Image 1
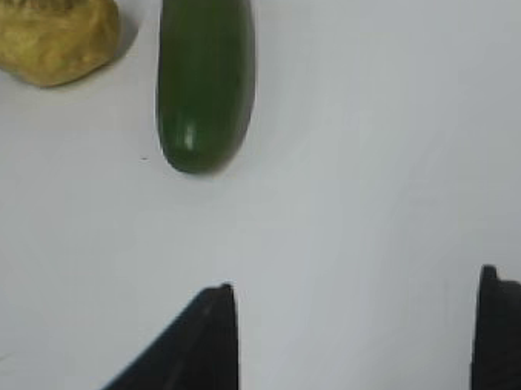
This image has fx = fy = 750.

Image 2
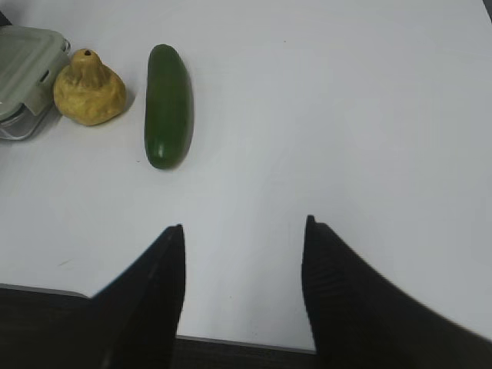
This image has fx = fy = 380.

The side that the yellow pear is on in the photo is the left.
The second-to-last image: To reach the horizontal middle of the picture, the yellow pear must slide right.
